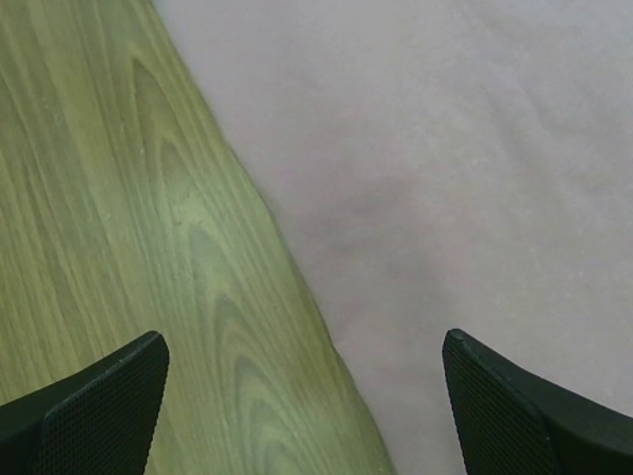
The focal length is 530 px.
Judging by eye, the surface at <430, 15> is 25 cm from the camera.
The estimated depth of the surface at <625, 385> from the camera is 22 cm.
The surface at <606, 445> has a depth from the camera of 7 cm.
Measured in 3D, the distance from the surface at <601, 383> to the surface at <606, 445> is 18 cm.
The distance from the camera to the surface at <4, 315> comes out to 26 cm.
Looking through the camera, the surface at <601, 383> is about 22 cm away.
